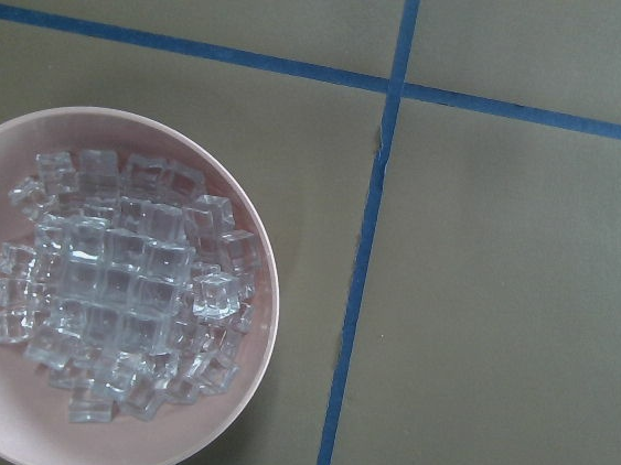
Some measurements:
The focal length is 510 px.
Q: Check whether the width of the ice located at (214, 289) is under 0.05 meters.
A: Yes.
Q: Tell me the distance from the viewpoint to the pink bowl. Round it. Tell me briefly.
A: Around 0.30 meters.
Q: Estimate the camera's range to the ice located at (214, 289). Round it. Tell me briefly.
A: It's 0.32 meters away.
